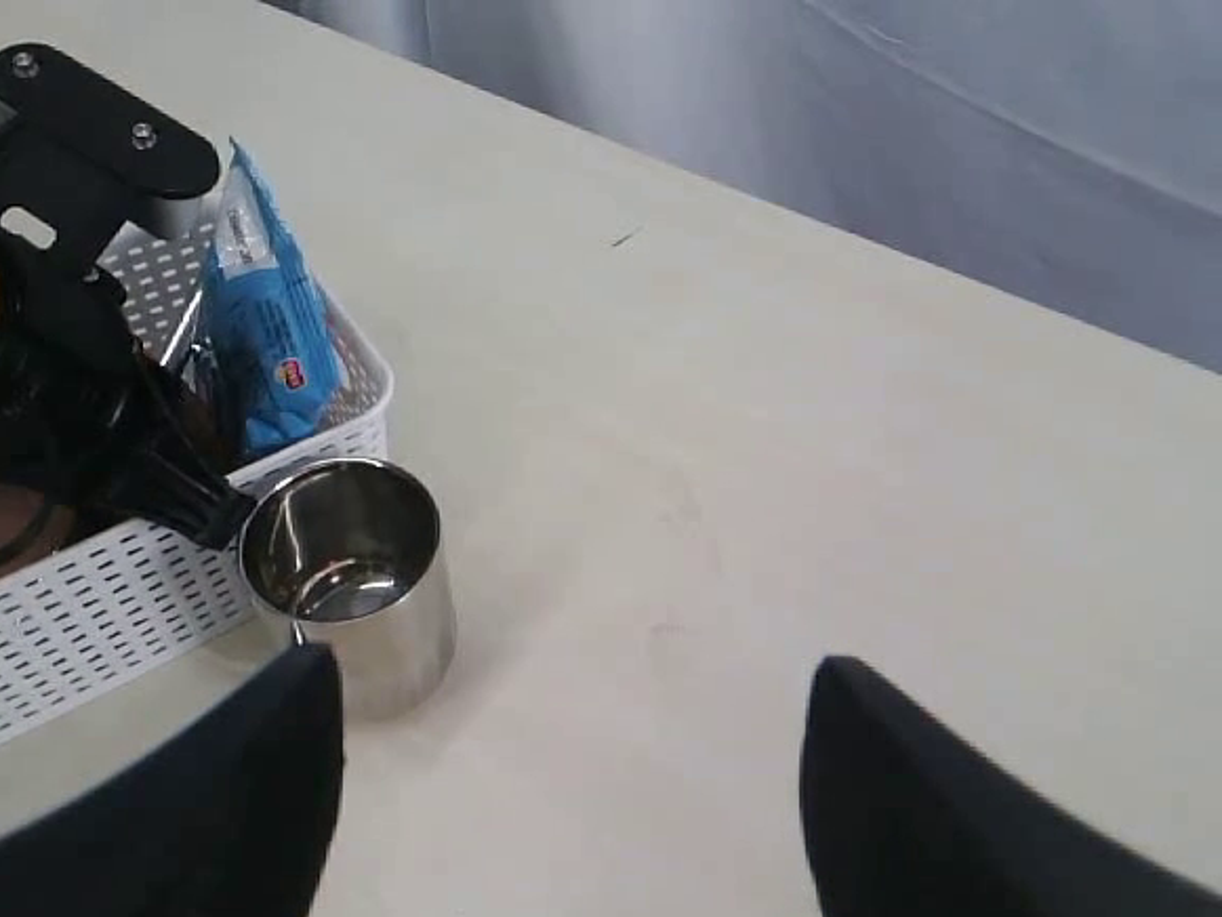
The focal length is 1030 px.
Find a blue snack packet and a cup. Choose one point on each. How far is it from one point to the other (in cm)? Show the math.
Blue snack packet: at (266, 324), depth ≈ 36.3 cm
Cup: at (341, 541), depth ≈ 38.2 cm
Difference across the image ≈ 8.0 cm
Depth difference = 38.2 - 36.3 = 1.9 cm
Total distance = sqrt(difference across the image^2 + depth difference^2) = sqrt(8.0^2 + 1.9^2) = 8.2 cm
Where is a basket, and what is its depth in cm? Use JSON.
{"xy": [36, 642], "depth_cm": 35.4}
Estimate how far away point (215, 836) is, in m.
0.081
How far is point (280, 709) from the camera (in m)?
0.097
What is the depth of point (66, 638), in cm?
36.1
